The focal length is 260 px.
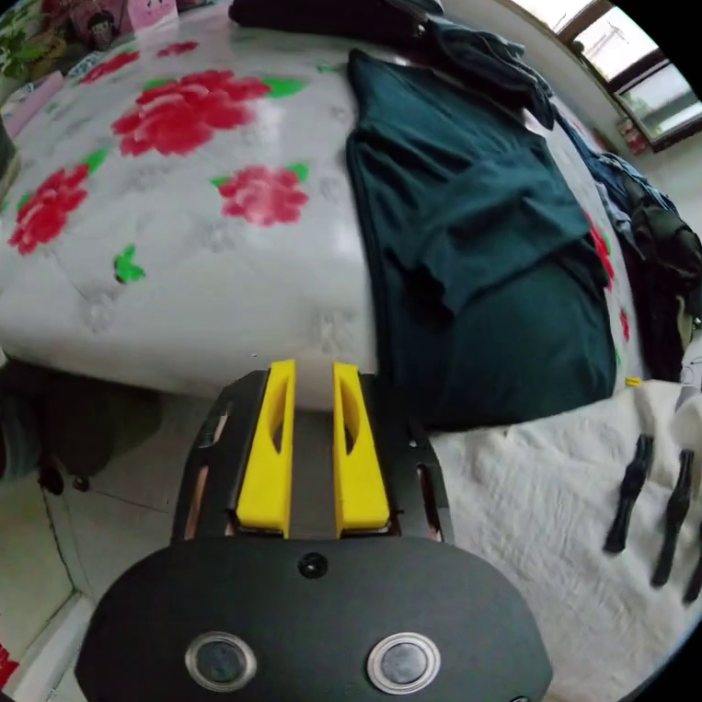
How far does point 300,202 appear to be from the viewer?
0.230 m

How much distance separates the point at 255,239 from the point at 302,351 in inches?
4.29

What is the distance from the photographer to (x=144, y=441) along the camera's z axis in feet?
2.626

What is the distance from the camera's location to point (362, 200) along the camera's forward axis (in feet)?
0.799

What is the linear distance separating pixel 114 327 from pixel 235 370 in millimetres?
120

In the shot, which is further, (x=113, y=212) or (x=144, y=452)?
(x=144, y=452)

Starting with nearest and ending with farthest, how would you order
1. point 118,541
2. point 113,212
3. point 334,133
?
point 113,212
point 334,133
point 118,541

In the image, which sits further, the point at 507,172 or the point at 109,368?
the point at 507,172

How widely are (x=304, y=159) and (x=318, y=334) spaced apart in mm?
203

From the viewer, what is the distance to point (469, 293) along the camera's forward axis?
0.839 feet

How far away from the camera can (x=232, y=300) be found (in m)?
0.195

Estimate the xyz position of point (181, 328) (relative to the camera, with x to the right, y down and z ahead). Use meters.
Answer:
(-0.137, -0.020, 0.183)

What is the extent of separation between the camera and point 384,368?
227 mm

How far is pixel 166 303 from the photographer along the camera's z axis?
0.588 ft

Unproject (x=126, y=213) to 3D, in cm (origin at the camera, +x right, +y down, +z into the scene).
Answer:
(-22.0, -14.4, 17.6)

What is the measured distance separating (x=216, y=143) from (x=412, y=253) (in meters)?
0.253

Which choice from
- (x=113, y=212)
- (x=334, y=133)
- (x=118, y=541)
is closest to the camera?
(x=113, y=212)

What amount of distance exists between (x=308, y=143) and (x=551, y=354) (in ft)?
1.339

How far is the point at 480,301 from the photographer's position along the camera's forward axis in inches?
10.46

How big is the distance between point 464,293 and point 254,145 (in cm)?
28.0

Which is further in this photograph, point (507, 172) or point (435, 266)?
point (507, 172)

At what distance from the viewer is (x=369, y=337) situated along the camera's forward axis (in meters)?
0.225

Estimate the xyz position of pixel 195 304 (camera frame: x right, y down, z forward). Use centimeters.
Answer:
(-12.6, -4.0, 18.6)
